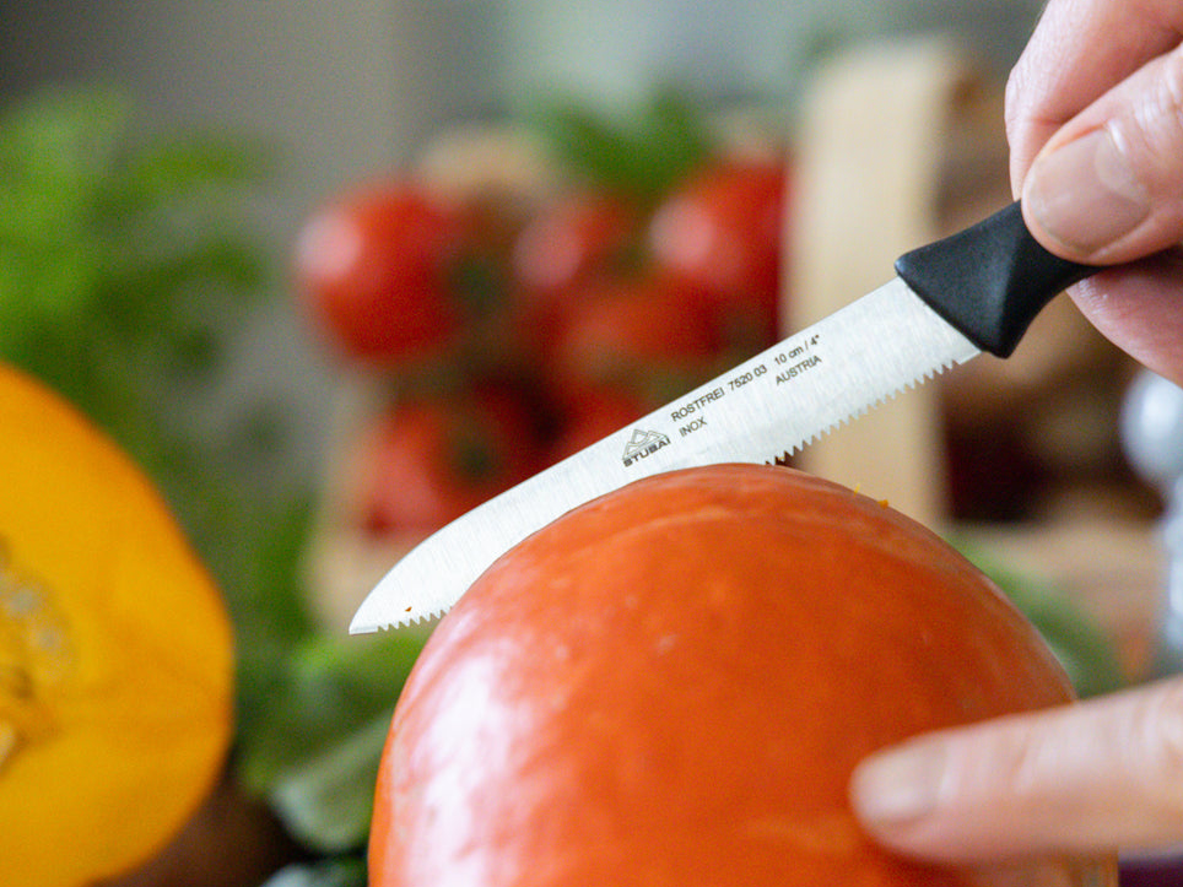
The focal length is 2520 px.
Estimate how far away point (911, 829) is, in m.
0.31
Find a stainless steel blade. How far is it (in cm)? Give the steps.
Position in the image: (691, 439)
Edge pixels: (350, 621), (946, 323)
Apparent size = √((946 - 350)² + (621 - 323)²) = 666 px
Real size ≈ 10.5 cm
Distance from the camera = focal length · real size / apparent size = 2520 · 10.5 / 666 = 39.7 cm
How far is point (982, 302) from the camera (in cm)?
38.8
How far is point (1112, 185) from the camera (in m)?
0.38
